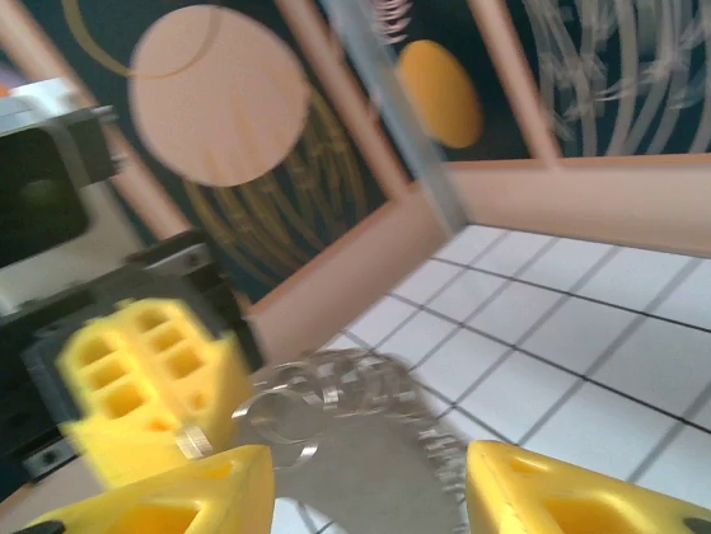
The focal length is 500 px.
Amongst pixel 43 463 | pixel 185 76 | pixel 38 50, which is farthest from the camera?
pixel 185 76

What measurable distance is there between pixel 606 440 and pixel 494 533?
1.377ft

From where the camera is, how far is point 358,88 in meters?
0.836

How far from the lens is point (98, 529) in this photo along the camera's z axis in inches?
2.45

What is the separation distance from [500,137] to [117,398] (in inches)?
27.12

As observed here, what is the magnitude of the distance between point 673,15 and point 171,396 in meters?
0.523

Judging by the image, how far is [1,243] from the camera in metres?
0.154

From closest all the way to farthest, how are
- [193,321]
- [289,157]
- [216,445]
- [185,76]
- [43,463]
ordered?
[216,445] < [193,321] < [43,463] < [185,76] < [289,157]

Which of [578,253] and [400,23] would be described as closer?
[578,253]

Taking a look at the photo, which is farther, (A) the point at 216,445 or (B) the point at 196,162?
(B) the point at 196,162

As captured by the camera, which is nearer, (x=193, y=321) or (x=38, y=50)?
(x=193, y=321)

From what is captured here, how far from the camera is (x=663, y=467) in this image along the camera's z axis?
0.384 m

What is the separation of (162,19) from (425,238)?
54.3 centimetres

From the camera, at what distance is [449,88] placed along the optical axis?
75.3 cm

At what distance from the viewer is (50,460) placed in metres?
0.186

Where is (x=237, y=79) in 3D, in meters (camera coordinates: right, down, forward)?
(-0.176, -0.279, 0.755)

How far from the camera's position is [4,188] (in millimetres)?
146

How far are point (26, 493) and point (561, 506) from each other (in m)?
0.869

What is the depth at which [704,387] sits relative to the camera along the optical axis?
421 millimetres

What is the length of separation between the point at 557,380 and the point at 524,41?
389mm

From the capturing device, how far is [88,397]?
139 millimetres

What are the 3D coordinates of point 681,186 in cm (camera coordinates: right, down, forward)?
(35.4, -8.8, 54.2)

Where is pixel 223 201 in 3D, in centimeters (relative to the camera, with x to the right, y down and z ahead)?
(-20.3, -10.0, 77.4)
